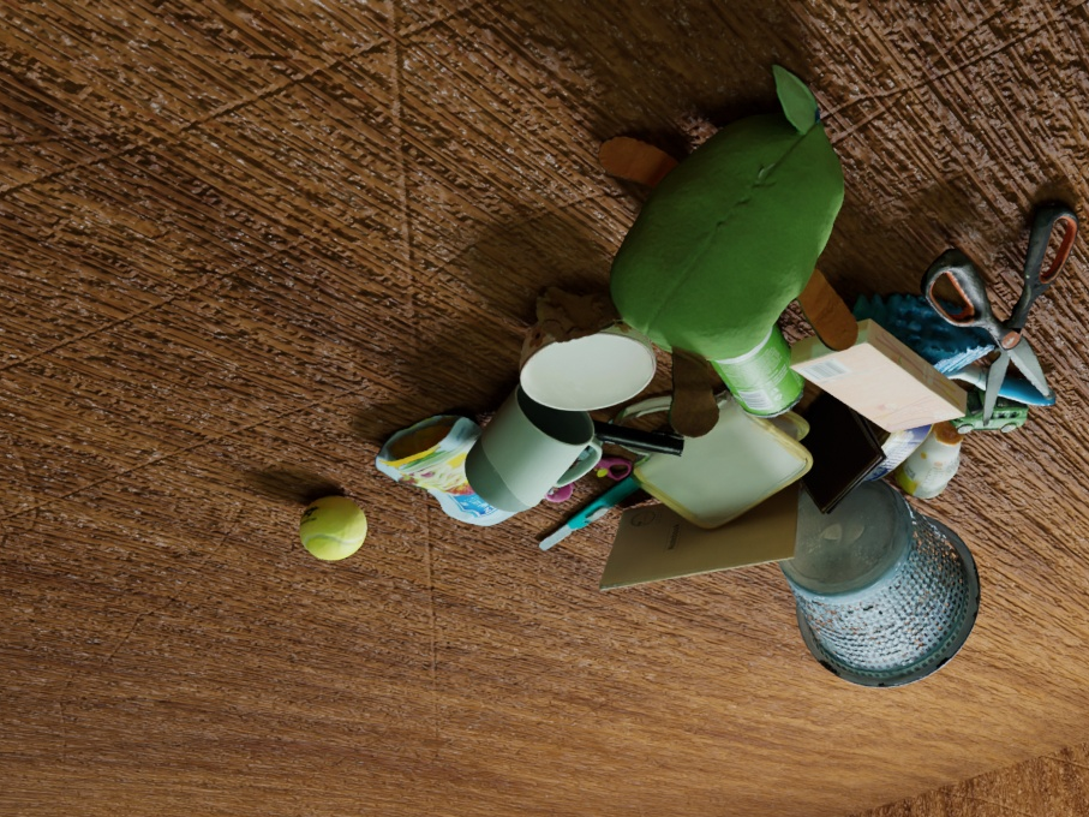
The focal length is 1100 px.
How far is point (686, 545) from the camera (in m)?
1.172
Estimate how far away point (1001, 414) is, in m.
1.140
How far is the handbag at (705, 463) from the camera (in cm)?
110.8
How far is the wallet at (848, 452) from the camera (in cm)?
112.4
